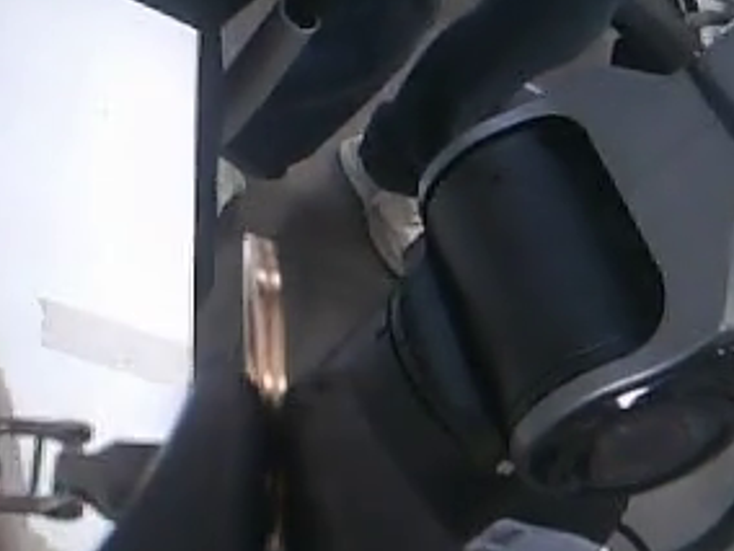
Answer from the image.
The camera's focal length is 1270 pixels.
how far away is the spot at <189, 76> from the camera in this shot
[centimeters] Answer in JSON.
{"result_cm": 56.7}
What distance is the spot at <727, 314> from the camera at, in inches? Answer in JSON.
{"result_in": 12.3}
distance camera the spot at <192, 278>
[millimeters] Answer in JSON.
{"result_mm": 481}
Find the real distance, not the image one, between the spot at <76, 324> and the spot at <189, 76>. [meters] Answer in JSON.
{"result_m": 0.172}
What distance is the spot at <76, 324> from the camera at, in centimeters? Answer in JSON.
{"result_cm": 43.3}
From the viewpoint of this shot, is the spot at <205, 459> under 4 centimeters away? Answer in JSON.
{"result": false}
